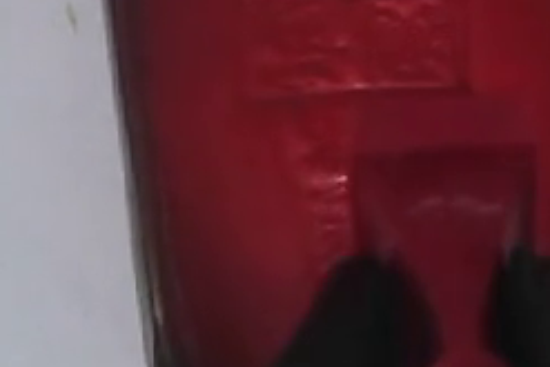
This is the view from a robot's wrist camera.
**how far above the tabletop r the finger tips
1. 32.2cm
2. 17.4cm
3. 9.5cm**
3

